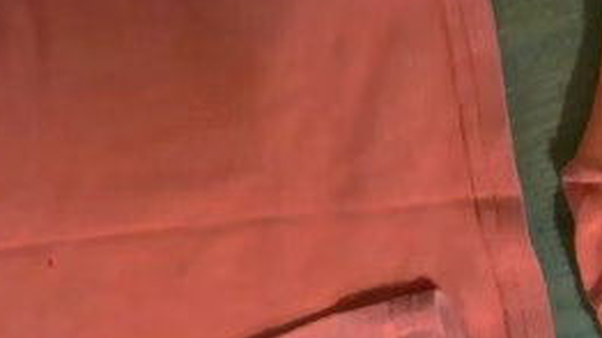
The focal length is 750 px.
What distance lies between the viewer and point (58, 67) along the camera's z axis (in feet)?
0.875

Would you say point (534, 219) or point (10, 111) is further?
point (10, 111)

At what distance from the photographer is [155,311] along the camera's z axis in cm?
26.2

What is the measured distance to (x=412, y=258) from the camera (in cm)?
23.9

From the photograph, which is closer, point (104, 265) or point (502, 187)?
point (502, 187)

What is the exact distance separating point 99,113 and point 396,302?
12.1 centimetres

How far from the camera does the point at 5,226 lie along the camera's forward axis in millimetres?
275

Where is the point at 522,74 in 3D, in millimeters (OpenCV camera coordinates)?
(69, -29, 228)

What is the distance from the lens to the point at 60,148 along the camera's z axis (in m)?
0.268

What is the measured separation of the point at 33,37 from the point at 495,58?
0.526ft

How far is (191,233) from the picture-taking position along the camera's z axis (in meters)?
0.257

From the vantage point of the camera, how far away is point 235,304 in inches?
10.02

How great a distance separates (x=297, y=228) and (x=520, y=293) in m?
0.074

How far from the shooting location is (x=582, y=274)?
0.225m

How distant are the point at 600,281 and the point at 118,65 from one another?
6.83 inches

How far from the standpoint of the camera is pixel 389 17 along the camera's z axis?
237 millimetres

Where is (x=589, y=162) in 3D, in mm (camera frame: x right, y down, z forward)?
(85, -2, 216)

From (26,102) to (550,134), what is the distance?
7.11 inches

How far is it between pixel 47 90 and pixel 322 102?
100 mm

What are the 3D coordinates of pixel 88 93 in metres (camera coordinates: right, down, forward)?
(-0.074, -0.026, 0.264)

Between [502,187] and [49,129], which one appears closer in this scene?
[502,187]
